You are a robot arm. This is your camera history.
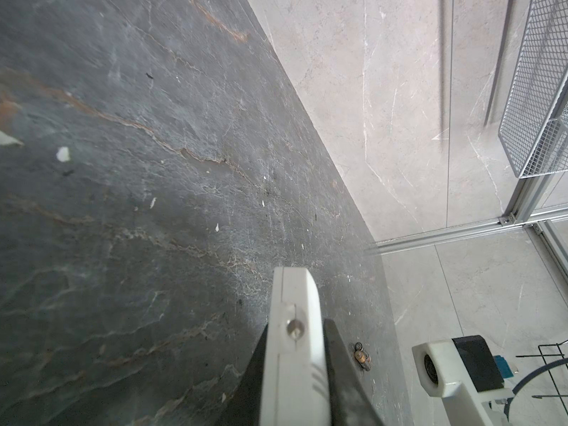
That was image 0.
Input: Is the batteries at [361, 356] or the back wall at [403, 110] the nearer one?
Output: The batteries
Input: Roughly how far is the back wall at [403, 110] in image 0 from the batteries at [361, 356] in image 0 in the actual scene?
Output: 14.8 in
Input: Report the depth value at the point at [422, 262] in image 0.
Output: 31.3 in
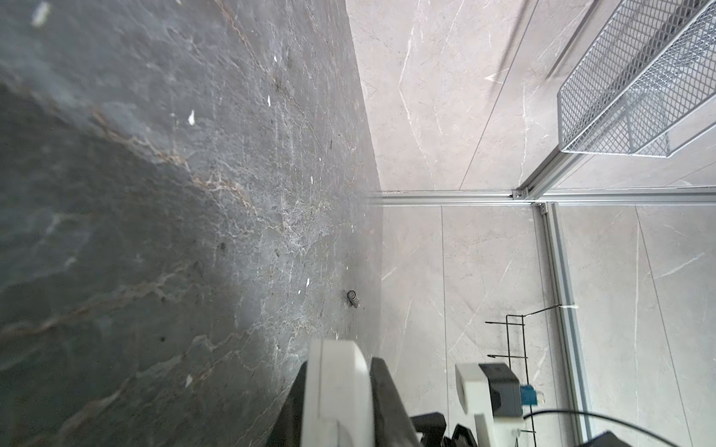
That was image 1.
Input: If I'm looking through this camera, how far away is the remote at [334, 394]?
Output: 2.6 in
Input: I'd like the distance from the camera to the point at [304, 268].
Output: 7.5 in
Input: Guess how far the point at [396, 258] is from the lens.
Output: 34.5 in
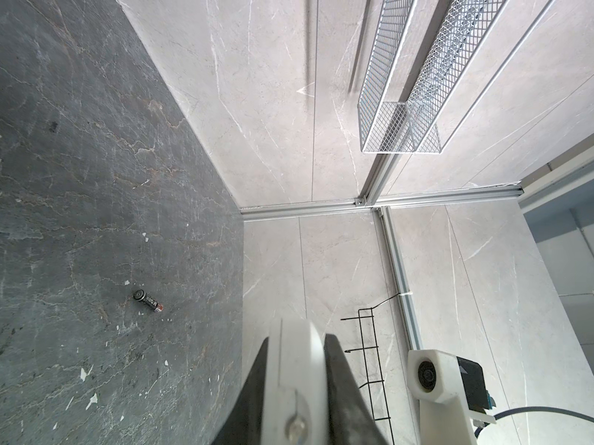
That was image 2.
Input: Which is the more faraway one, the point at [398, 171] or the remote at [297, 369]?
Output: The point at [398, 171]
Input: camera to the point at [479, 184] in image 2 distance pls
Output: 31.9 in
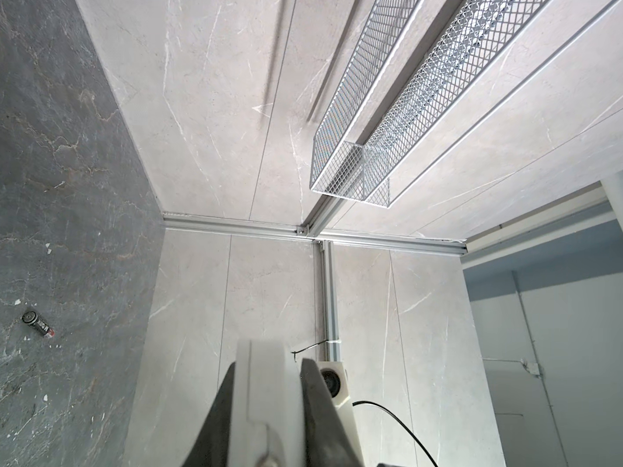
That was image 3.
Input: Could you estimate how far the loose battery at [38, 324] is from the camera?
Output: 9.8 in
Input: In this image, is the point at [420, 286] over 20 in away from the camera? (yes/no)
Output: Yes
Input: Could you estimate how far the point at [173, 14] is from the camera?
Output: 11.9 in
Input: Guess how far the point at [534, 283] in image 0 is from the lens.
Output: 24.7 in
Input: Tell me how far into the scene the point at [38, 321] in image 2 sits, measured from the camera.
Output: 6.7 in
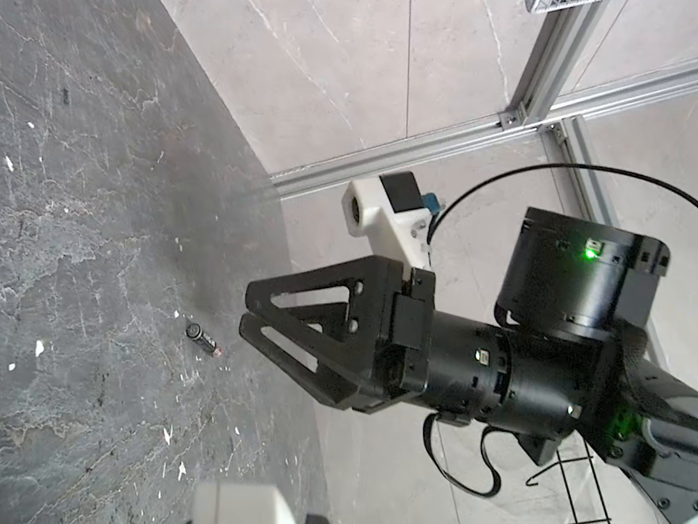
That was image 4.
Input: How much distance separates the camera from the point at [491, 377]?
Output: 12.0 in
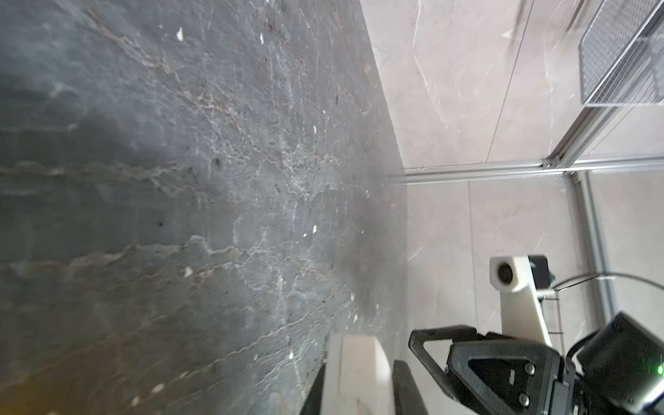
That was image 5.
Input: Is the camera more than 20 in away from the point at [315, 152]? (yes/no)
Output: No
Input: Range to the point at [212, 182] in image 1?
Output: 3.9 in
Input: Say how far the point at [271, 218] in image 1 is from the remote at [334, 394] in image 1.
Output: 3.8 in
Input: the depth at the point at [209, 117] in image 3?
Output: 17.9 in
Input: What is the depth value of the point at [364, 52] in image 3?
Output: 12.6 in
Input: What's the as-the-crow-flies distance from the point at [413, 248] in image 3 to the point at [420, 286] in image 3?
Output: 4.4 in
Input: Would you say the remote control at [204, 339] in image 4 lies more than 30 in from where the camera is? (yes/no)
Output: No
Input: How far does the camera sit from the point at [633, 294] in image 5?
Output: 25.1 in
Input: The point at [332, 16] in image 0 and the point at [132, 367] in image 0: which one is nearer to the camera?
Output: The point at [132, 367] in image 0
